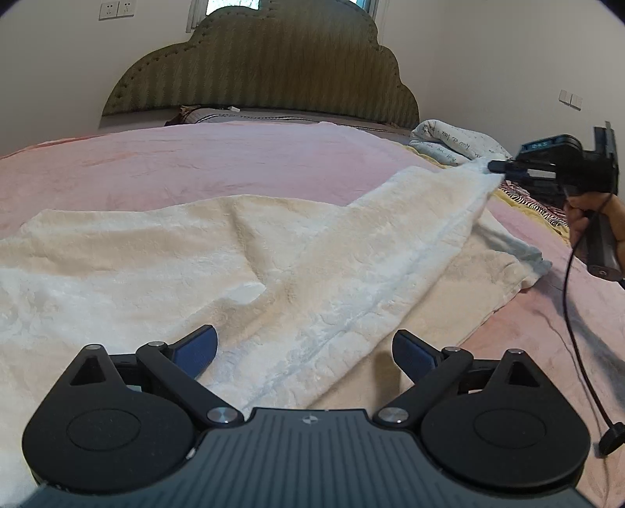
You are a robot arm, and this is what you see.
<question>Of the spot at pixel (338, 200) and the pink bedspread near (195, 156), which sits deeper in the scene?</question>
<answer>The pink bedspread near (195, 156) is further.</answer>
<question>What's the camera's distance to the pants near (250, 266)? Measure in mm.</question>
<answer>Roughly 194 mm from the viewpoint.</answer>
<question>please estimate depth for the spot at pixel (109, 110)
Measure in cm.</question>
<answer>Somewhere near 94.1 cm.</answer>
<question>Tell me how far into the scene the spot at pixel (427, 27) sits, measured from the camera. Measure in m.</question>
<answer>Roughly 1.537 m.</answer>
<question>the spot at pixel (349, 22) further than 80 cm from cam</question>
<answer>yes</answer>
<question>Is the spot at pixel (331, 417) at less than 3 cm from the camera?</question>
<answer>no</answer>
